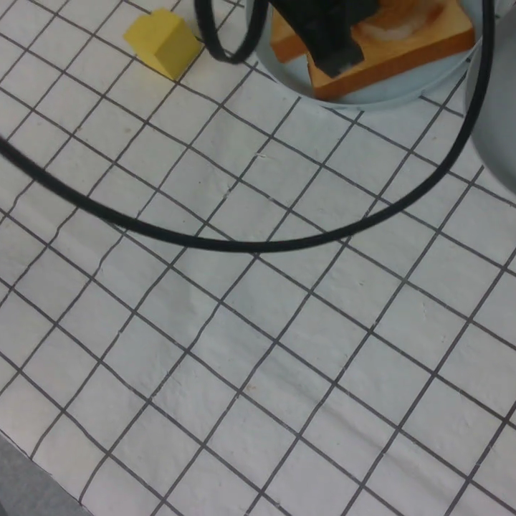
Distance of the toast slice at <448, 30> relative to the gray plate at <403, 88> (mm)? 47
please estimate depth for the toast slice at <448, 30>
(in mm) 443
